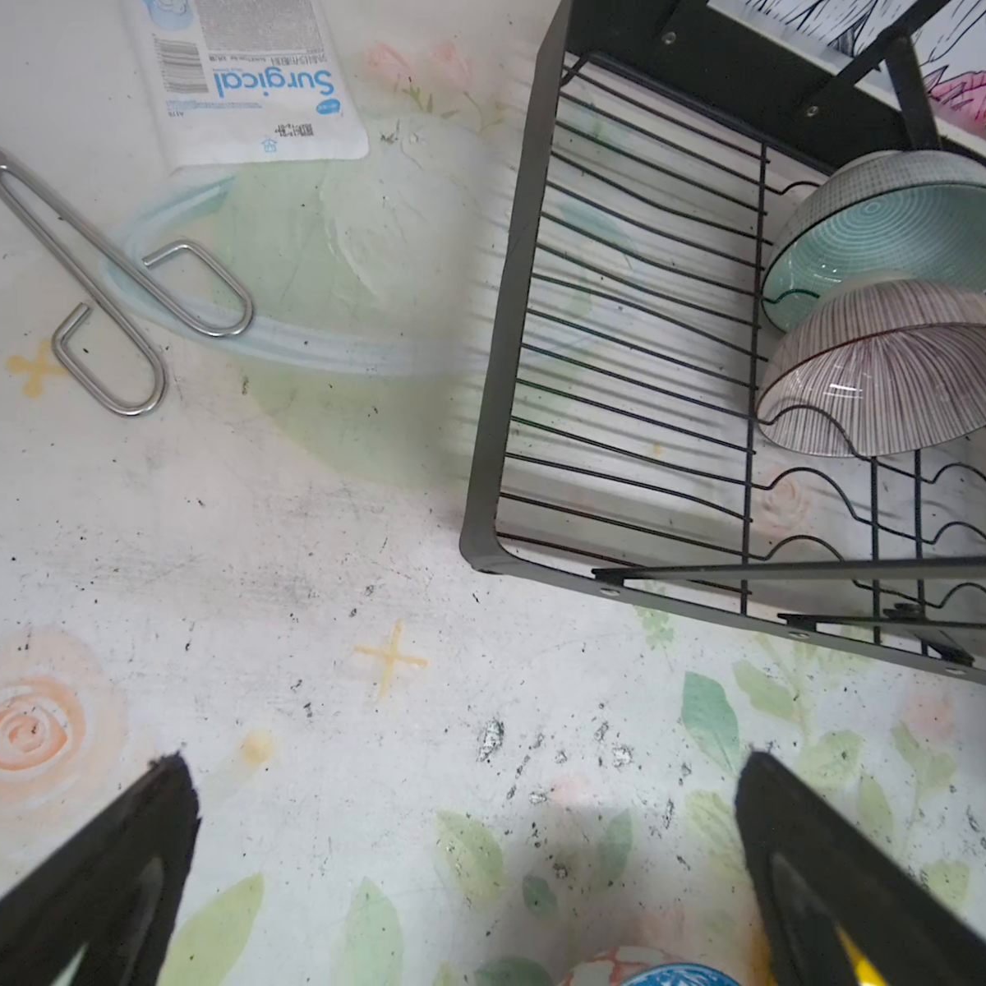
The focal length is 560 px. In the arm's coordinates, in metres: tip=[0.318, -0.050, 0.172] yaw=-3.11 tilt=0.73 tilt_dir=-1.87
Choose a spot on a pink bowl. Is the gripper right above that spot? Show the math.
Pink bowl: pixel (908, 361)
Spot straight below the gripper: (364, 682)
Offset right in the image ~ 0.280 m
Offset up in the image ~ 0.148 m
Image right, in the arm's axes = (cos(yaw), sin(yaw)) = (cos(-3.11), sin(-3.11)) = (-1.000, -0.032)
Image up, in the arm's axes = (-sin(yaw), cos(yaw)) = (0.032, -1.000)
Move = offset right * image right + offset up * image up = 0.280 * (-1.000, -0.032) + 0.148 * (0.032, -1.000) = (-0.275, -0.157) m
Target = tip + move = (0.318, -0.050) + (-0.275, -0.157) = (0.043, -0.207) m
Length of the move = sqrt((-0.275)**2 + (-0.157)**2) = 0.317 m
Lined up (within 0.02 m)? 0.317 >= 0.02, so no
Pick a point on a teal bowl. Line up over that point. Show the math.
Teal bowl: pixel (913, 214)
Spot straight below the gripper: (364, 682)
Offset right in the image ~ 0.275 m
Offset up in the image ~ 0.218 m
Image right, in the arm's axes = (cos(yaw), sin(yaw)) = (cos(-3.11), sin(-3.11)) = (-1.000, -0.032)
Image up, in the arm's axes = (-sin(yaw), cos(yaw)) = (0.032, -1.000)
Move = offset right * image right + offset up * image up = 0.275 * (-1.000, -0.032) + 0.218 * (0.032, -1.000) = (-0.268, -0.227) m
Target = tip + move = (0.318, -0.050) + (-0.268, -0.227) = (0.050, -0.277) m
Length of the move = sqrt((-0.268)**2 + (-0.227)**2) = 0.351 m
Lined up before the move (within 0.02 m)? 0.351 >= 0.02, so no
